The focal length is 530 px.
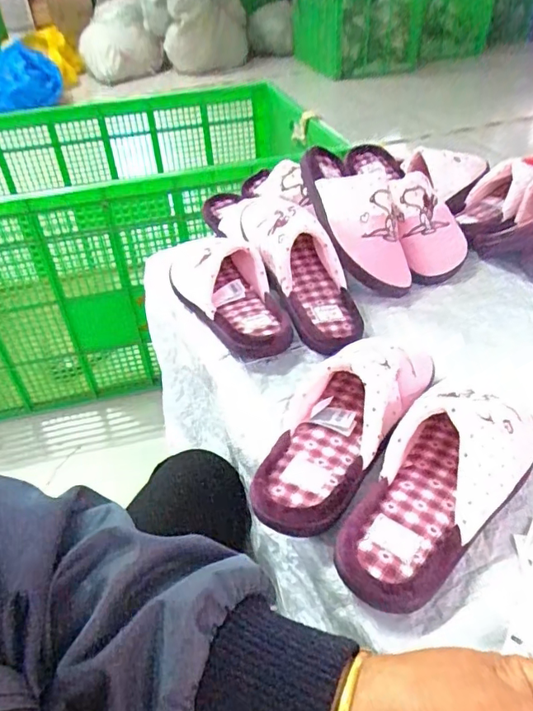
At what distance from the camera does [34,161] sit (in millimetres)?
1400

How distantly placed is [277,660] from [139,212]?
3.064 ft

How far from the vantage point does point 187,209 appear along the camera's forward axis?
1093mm

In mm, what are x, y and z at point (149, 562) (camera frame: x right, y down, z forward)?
(-62, 110, 280)

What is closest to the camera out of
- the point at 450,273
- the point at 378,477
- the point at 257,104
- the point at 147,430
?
the point at 378,477

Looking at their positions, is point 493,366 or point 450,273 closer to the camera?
point 493,366

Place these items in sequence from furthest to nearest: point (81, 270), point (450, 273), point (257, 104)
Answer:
point (257, 104) → point (81, 270) → point (450, 273)

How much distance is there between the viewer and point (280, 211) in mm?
648

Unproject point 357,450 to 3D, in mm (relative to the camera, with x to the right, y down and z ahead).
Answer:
(76, 79, 436)

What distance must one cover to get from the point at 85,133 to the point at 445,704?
4.915ft

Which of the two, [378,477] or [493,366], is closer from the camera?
[378,477]

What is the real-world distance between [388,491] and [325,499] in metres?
0.050

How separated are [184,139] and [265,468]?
5.379ft

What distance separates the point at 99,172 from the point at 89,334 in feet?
2.079

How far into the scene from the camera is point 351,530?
375mm

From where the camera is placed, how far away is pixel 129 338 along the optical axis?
3.916 feet

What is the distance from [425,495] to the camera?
0.402m

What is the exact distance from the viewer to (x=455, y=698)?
0.707 feet

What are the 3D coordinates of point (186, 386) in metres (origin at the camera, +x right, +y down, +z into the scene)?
(-0.106, 0.041, 0.693)

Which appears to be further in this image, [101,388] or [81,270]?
[101,388]

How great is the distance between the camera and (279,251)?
0.595m

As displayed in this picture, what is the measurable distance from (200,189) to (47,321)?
0.432 meters

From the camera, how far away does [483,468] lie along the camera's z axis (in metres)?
0.382
